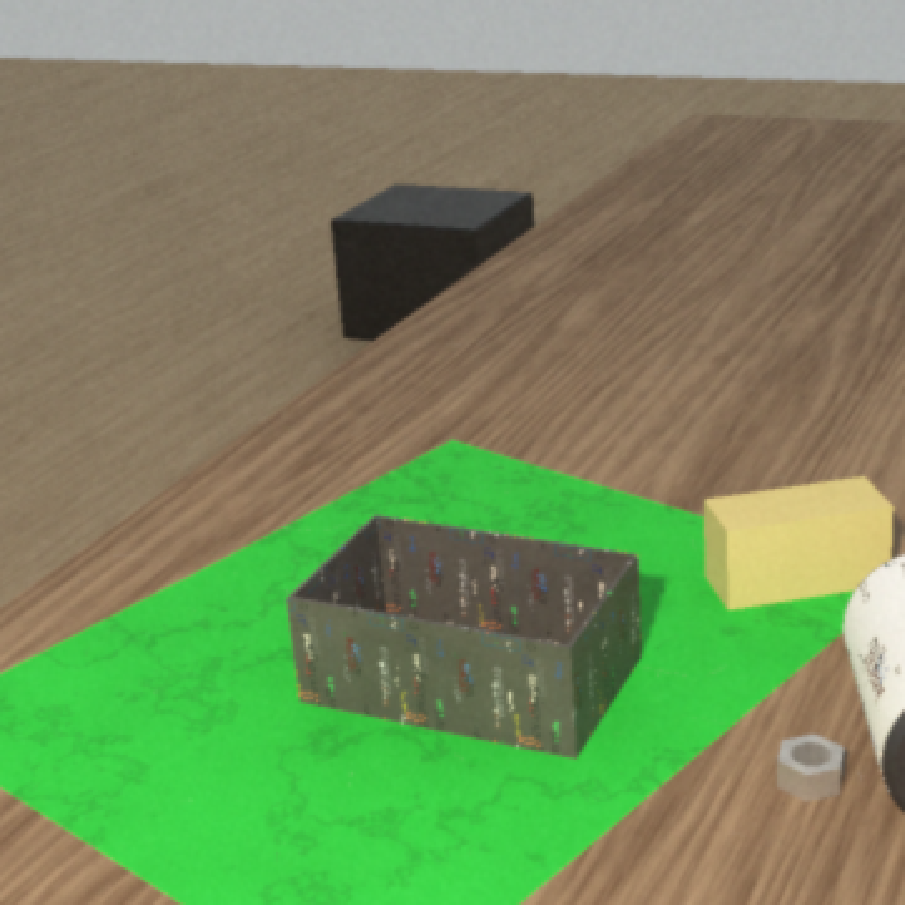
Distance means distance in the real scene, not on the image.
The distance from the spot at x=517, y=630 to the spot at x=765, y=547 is 13.0 cm.
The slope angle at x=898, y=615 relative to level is 35 deg.
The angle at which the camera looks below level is 25 deg.
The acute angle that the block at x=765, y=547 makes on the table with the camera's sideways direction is 9 deg.
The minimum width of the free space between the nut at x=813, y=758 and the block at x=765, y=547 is 13.0 cm.
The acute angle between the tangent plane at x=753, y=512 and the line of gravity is 90 deg.
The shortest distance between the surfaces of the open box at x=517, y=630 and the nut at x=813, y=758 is 8.5 cm.
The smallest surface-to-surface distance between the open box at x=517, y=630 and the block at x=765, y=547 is 6.1 cm.
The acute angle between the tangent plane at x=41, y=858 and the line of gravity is 90 deg.
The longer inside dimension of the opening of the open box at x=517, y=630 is 13.5 cm.
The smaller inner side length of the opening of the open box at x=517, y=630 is 8.3 cm.
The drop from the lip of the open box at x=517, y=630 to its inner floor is 5.4 cm.
